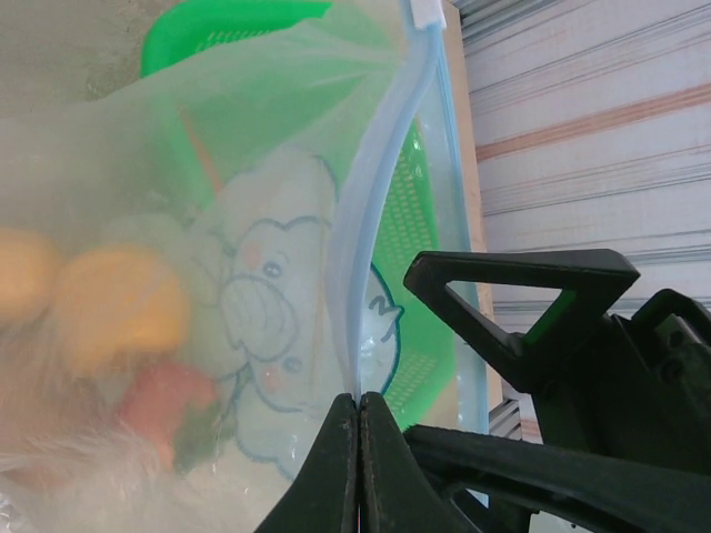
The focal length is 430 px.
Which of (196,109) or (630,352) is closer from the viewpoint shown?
(630,352)

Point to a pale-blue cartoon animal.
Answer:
(267, 300)

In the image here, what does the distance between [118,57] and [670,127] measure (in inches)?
28.33

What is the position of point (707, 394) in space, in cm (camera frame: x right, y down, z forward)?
(10.2, 3.8, 12.3)

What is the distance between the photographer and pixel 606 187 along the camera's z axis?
0.692 m

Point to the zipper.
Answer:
(372, 200)

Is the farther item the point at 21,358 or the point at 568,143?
the point at 568,143

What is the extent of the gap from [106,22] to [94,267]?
187mm

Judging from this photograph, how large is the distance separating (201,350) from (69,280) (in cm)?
10.0

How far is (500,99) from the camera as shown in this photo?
31.20 inches

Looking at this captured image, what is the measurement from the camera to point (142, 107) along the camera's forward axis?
328mm

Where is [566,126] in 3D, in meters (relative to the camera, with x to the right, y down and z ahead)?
(0.363, -0.232, 0.725)

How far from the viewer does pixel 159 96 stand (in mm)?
331

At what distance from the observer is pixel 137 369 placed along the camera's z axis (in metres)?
0.292

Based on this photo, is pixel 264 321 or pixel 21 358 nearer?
pixel 21 358

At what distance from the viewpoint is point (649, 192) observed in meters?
0.655

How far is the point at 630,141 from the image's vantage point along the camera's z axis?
0.666 meters

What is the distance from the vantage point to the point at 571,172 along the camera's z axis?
2.378 feet

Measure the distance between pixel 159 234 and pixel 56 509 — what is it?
0.188m
